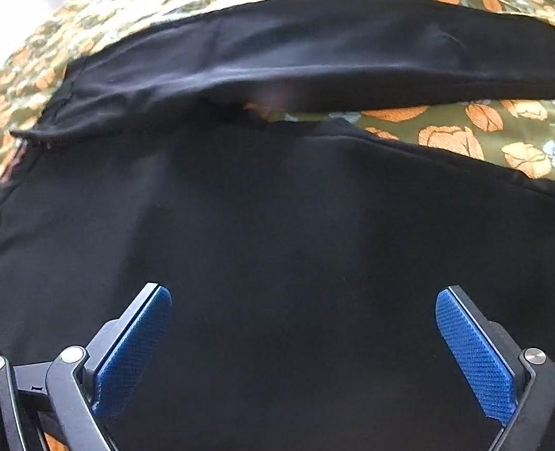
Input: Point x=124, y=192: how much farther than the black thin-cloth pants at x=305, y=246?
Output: The range offset of point x=124, y=192 beyond the black thin-cloth pants at x=305, y=246 is 3.0 cm.
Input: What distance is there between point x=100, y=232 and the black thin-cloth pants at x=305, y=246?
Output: The direct distance between point x=100, y=232 and the black thin-cloth pants at x=305, y=246 works out to 12.1 cm.
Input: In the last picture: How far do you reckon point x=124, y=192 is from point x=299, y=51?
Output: The 3D distance between point x=124, y=192 and point x=299, y=51 comes to 18.5 cm.
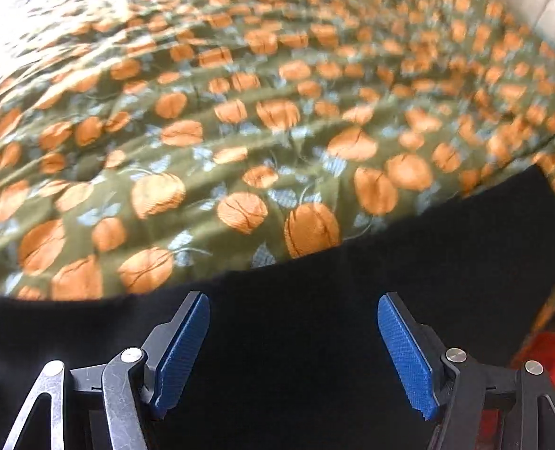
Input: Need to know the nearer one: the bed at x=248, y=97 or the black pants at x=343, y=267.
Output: Checking the bed at x=248, y=97 against the black pants at x=343, y=267, the one with less depth is the black pants.
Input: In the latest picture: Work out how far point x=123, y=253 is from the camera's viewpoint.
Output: From where the picture was taken, point x=123, y=253 is about 19.3 cm away.
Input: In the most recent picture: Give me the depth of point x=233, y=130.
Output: The camera is separated from point x=233, y=130 by 27.5 cm.
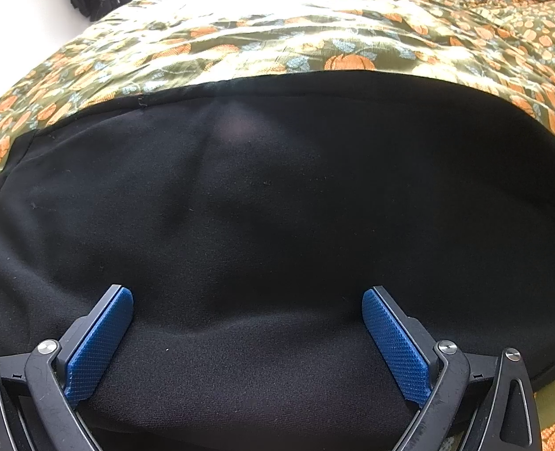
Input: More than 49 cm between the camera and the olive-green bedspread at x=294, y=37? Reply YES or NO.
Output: NO
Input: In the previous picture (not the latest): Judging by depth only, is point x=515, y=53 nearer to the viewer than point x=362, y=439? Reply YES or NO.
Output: NO
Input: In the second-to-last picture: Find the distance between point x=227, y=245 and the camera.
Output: The range from the camera to point x=227, y=245 is 20.2 cm.
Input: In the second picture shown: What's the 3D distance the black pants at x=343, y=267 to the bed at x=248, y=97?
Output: The Euclidean distance from the black pants at x=343, y=267 to the bed at x=248, y=97 measures 21.5 cm.
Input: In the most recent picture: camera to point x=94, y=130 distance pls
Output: The z-distance from the camera to point x=94, y=130 is 15.1 cm.
